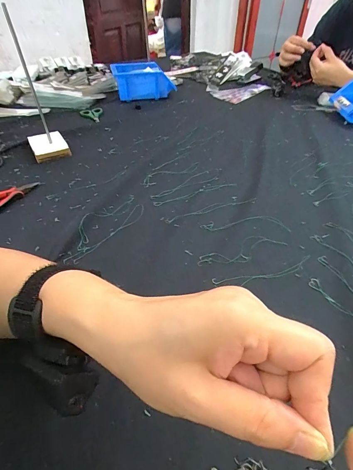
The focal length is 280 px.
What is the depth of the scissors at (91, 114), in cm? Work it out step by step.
Opposite edges: (79, 112), (103, 112)
Physical size across the line of sight ≈ 6.5 cm
Size in the image = 103 - 79 = 24 px
Distance from the camera = focal length · physical size / size in the image = 280 · 6.5 / 24 = 75.8 cm
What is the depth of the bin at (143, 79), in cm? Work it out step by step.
Opposite edges: (117, 90), (175, 86)
Physical size across the line of sight ≈ 18.0 cm
Size in the image = √((175 - 117)² + (90 - 86)²) = 58 px
Distance from the camera = focal length · physical size / size in the image = 280 · 18.0 / 58 = 86.9 cm
